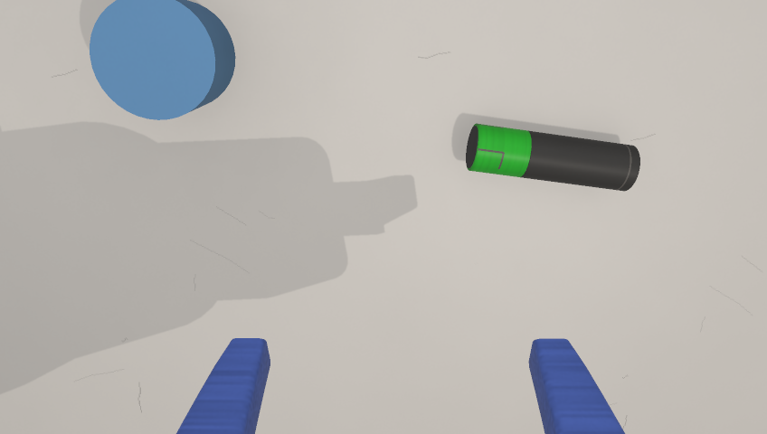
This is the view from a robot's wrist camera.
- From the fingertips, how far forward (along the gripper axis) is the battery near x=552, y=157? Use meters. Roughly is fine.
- ~0.06 m.
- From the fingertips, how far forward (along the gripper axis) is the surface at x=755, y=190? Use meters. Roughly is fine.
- ~0.08 m.
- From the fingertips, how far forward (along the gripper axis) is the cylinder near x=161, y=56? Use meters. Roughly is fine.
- ~0.05 m.
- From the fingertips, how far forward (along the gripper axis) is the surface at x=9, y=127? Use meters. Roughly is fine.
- ~0.07 m.
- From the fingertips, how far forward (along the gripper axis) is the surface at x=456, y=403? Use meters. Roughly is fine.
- ~0.05 m.
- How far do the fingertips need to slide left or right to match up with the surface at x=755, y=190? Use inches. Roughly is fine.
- Right 5 in.
